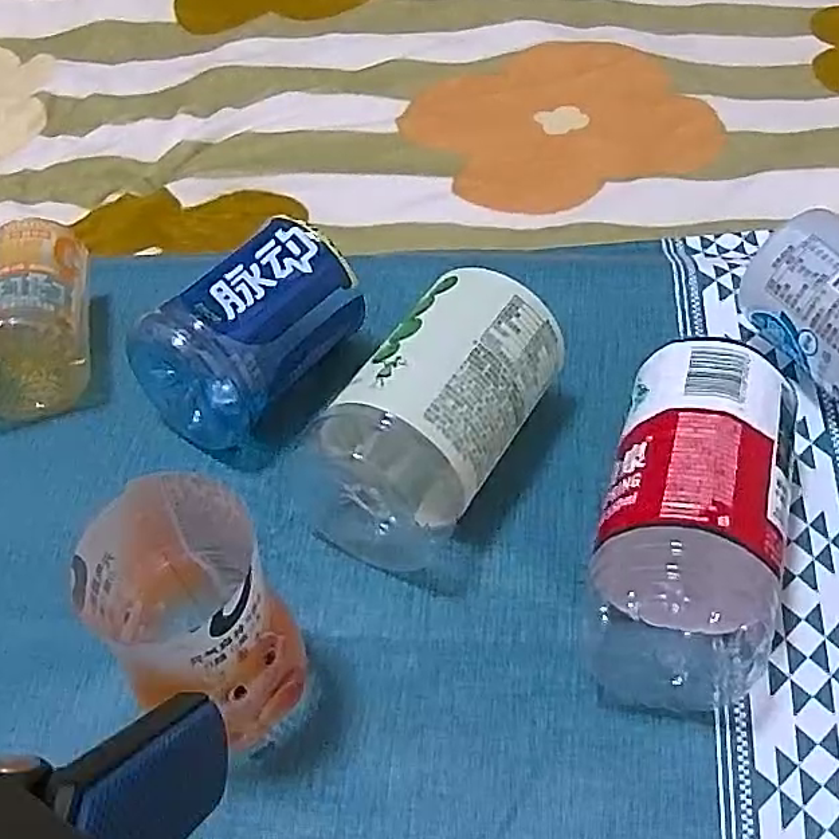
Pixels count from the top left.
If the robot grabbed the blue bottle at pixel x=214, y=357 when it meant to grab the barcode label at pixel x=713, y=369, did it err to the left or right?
left
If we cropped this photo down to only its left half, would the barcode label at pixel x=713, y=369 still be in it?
no
